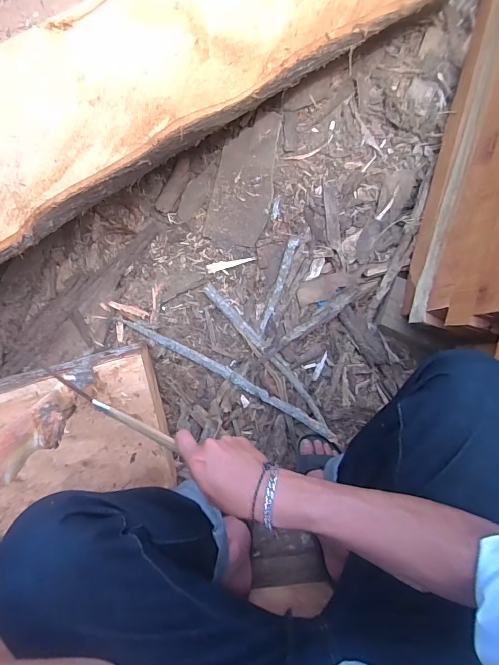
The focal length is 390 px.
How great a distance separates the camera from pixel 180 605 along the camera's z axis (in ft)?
1.39

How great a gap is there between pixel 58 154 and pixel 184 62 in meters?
0.28

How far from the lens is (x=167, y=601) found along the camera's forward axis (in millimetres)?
415

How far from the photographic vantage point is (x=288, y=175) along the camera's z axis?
95.7 centimetres

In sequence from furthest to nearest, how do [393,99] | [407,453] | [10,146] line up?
[393,99] > [10,146] > [407,453]

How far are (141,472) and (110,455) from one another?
6.5cm

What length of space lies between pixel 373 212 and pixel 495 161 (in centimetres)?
27.4

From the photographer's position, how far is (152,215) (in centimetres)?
93.5

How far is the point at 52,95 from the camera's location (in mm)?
577

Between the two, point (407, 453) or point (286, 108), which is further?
point (286, 108)

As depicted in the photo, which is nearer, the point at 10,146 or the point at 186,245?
the point at 10,146

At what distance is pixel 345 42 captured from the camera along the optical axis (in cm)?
78.8

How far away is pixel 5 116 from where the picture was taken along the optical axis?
0.56 metres

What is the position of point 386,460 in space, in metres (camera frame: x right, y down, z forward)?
(0.167, 0.156, 0.525)

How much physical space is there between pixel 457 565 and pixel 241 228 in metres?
0.75

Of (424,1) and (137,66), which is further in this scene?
(424,1)

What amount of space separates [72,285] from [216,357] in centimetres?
38.7

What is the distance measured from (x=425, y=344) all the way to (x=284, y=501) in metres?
0.62

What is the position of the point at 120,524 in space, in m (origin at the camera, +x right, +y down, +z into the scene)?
(-0.133, 0.191, 0.404)

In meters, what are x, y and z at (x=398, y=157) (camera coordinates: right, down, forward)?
(0.378, -0.452, 0.998)

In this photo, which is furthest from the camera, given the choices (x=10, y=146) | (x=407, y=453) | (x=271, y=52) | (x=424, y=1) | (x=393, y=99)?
(x=393, y=99)

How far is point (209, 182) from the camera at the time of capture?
94.3cm

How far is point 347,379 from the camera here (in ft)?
3.12
